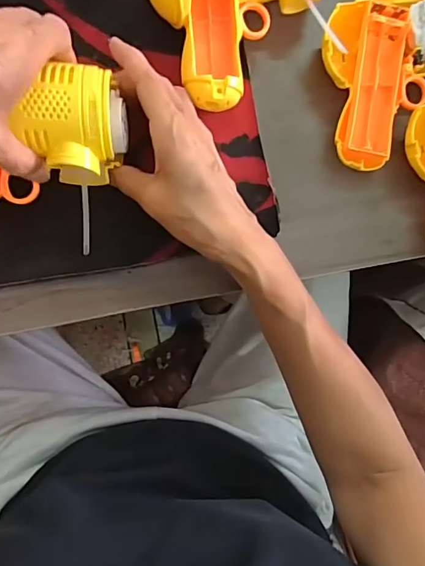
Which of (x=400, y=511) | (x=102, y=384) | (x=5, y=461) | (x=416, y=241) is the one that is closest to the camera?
(x=400, y=511)

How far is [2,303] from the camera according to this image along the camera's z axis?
346 millimetres

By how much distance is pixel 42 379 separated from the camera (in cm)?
47.9

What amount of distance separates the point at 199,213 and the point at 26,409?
0.941 ft

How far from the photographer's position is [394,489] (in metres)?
0.30

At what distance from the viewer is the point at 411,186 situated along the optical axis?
36.6cm

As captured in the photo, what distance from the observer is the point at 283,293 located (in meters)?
0.30

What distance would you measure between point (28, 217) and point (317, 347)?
8.59 inches

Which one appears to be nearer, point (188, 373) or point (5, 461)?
point (5, 461)

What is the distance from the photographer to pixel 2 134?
0.26 meters

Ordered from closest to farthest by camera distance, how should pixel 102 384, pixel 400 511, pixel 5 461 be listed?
pixel 400 511 < pixel 5 461 < pixel 102 384

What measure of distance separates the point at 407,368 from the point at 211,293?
9.29 inches

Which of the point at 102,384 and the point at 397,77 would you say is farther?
the point at 102,384

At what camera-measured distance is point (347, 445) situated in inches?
12.54

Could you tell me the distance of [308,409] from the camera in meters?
0.34

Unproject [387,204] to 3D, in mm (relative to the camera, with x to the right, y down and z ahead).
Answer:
(143, -63, 367)

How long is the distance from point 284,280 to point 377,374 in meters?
0.23

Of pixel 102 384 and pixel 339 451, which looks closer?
pixel 339 451

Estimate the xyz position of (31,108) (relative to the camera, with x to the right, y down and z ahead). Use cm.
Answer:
(-10.3, -10.0, 28.4)

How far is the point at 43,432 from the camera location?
1.435ft

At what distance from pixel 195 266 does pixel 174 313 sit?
0.65 metres

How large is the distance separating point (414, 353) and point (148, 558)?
1.091 ft

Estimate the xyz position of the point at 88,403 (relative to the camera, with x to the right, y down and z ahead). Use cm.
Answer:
(-12.5, 12.5, 48.5)
